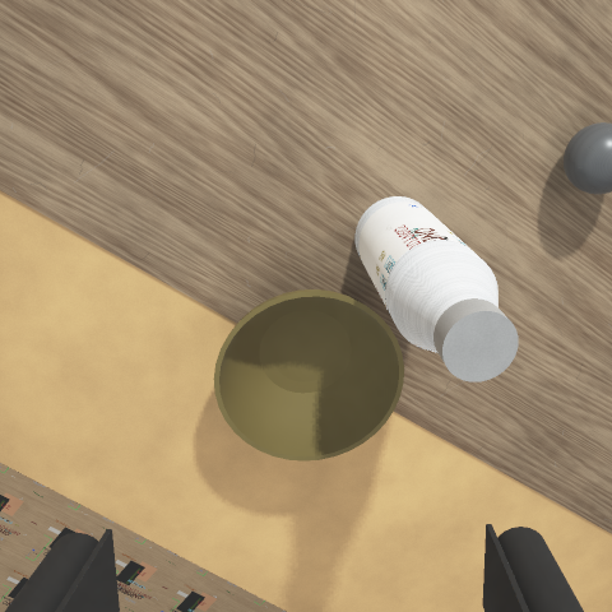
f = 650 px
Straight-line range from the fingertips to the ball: 27.9cm.
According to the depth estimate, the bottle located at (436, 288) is 26.6cm from the camera.
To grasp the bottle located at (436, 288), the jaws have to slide right.
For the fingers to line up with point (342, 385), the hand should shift 1.3cm right.
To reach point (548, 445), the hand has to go right.
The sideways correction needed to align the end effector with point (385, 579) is 4.7cm right.
